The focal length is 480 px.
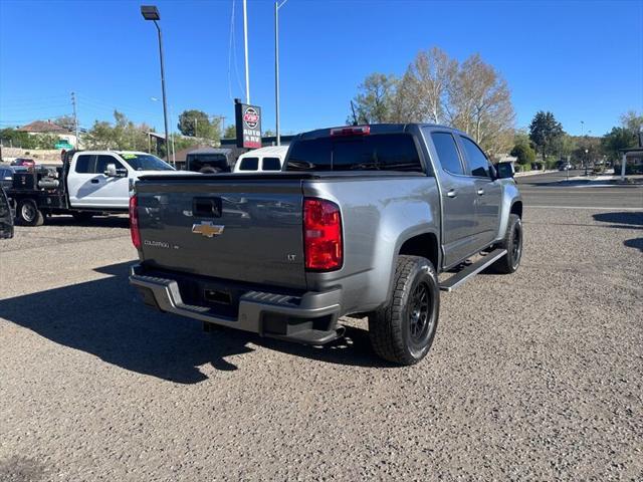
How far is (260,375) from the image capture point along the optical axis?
12.3 ft

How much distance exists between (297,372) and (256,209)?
143 centimetres

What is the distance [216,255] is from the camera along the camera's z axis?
3.37 meters

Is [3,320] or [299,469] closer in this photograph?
[299,469]

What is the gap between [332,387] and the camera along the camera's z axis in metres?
3.51

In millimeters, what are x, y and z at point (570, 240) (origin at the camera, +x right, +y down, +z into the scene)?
(4961, -10, 9641)

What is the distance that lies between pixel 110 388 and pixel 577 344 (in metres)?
3.82

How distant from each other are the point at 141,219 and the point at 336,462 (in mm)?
2387

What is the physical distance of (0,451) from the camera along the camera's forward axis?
9.18ft

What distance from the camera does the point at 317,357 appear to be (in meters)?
4.04

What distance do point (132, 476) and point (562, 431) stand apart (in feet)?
8.03

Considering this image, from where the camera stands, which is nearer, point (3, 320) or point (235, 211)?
point (235, 211)

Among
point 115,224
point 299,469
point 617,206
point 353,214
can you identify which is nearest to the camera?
point 299,469

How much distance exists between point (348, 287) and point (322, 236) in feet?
1.29

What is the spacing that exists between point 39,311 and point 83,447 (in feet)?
10.4

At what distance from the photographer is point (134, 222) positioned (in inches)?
155

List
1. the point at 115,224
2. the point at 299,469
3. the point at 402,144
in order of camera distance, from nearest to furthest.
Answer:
the point at 299,469, the point at 402,144, the point at 115,224

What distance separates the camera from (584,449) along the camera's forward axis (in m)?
2.68

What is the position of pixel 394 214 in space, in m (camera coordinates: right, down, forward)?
(0.52, -0.19, 3.46)

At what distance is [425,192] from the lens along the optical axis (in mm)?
3994

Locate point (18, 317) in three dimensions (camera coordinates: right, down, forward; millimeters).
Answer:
(-3262, 828, 5203)

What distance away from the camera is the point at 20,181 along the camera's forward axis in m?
13.3

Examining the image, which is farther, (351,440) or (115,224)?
(115,224)
